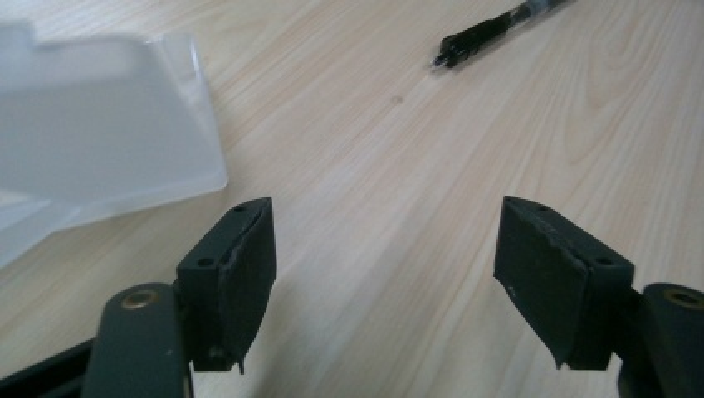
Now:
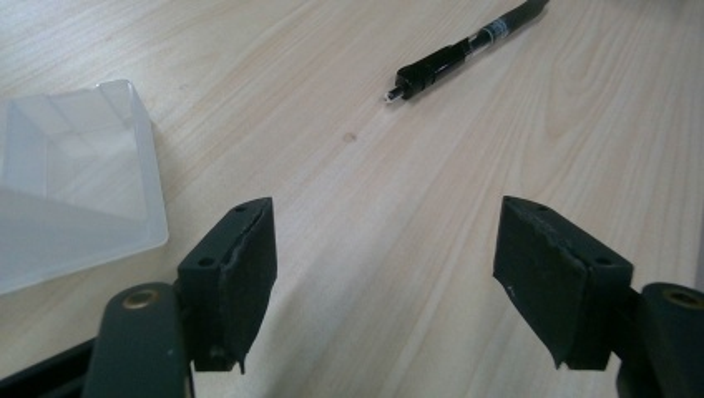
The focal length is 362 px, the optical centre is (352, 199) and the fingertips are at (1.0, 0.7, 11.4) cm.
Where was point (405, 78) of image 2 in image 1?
[451, 45]
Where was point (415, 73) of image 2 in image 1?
[461, 41]
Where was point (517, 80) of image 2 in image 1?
[557, 54]
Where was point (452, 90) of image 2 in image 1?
[494, 61]
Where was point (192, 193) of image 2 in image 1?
[247, 144]
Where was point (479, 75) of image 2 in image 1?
[519, 48]
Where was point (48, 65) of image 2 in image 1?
[105, 26]
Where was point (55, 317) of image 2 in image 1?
[126, 248]
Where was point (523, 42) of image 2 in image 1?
[563, 18]
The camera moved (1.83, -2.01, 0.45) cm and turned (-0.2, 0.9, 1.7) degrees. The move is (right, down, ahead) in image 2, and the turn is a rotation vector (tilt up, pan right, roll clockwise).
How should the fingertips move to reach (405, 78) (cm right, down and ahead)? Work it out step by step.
Same point in image 1: (451, 45)
Lens distortion: small
Without the rotation = (451, 45) rotated by (0.2, -0.9, -1.7) degrees = (440, 41)
Shift in y = 41 - 78 = -37 px
Pixels from centre = 41 - 199 = -158 px
Depth = (focal length × move down - pixels from centre × move ahead) / shift = (362 × (-2.01) - (-158) × 0.45) / (-37) = (-727.62 - (-71.1)) / (-37) = -656.52 / (-37) = 17.7 cm
Right of the camera = (x - centre x) × depth / focal length = (405 - 352) × 17.7 / 362 = 2.6 cm
Down from the camera = (y - centre y) × depth / focal length = (78 - 199) × 17.7 / 362 = -5.9 cm
From the fingertips = (right, down, depth) - fingertips = (2.6, -5.9, 17.7) - (1.0, 0.7, 11.4) = (1.6, -6.6, 6.3) cm
Would closing now pinch that exact spot? no
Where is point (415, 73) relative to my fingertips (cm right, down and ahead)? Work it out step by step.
Same point in image 1: (461, 41)
Lens distortion: small
Without the rotation = (461, 41) rotated by (0.2, -0.9, -1.7) degrees = (450, 37)
Shift in y = 37 - 73 = -36 px
Pixels from centre = 37 - 199 = -162 px
Depth = (focal length × move down - pixels from centre × move ahead) / shift = (362 × (-2.01) - (-162) × 0.45) / (-36) = (-727.62 - (-72.9)) / (-36) = -654.72 / (-36) = 18.2 cm
Right of the camera = (x - centre x) × depth / focal length = (415 - 352) × 18.2 / 362 = 3.2 cm
Down from the camera = (y - centre y) × depth / focal length = (73 - 199) × 18.2 / 362 = -6.3 cm
From the fingertips = (right, down, depth) - fingertips = (3.2, -6.3, 18.2) - (1.0, 0.7, 11.4) = (2.2, -7.0, 6.8) cm
Would closing now pinch that exact spot? no
